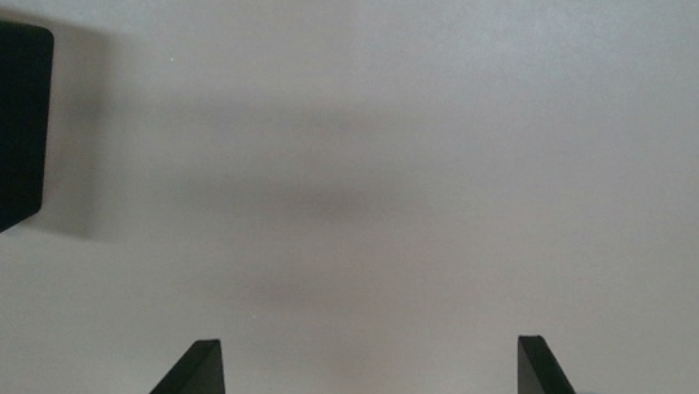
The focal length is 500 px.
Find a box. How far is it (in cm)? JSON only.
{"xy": [12, 130], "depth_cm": 52.1}
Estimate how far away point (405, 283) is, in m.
0.601
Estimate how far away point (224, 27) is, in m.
0.549
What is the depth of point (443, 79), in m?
0.551
